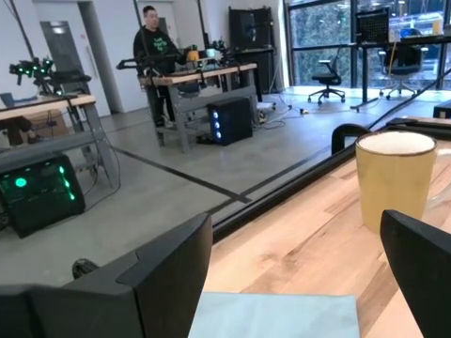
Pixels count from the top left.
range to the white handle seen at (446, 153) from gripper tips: 34 centimetres
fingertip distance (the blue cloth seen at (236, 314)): 23 centimetres
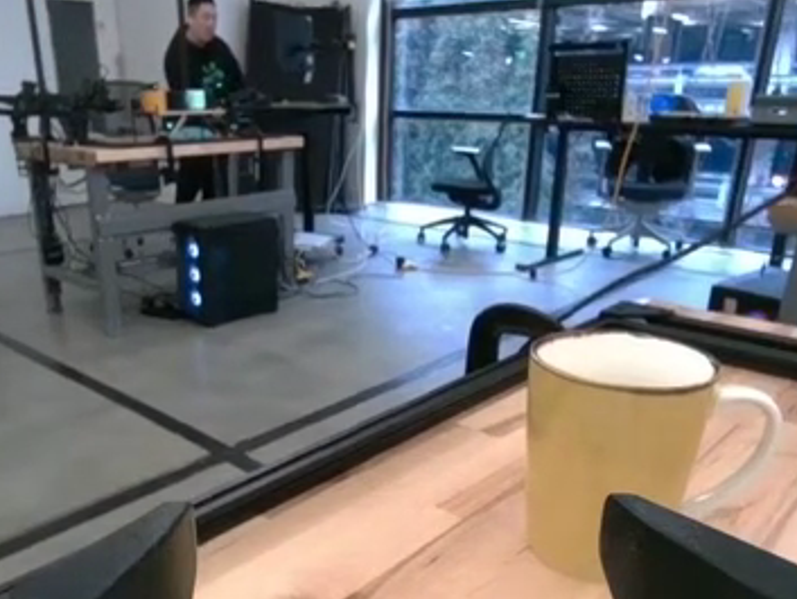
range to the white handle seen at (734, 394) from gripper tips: 34 centimetres
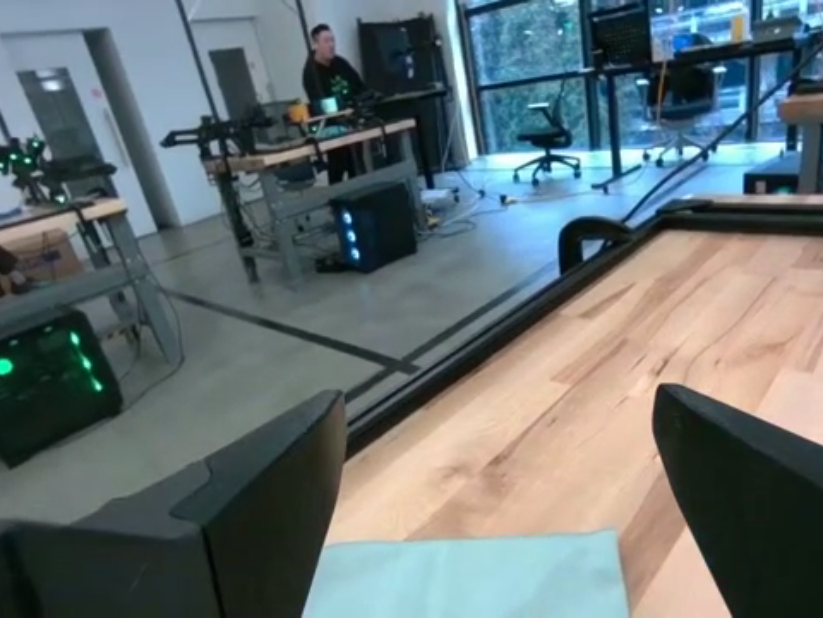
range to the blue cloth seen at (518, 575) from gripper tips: 22 centimetres
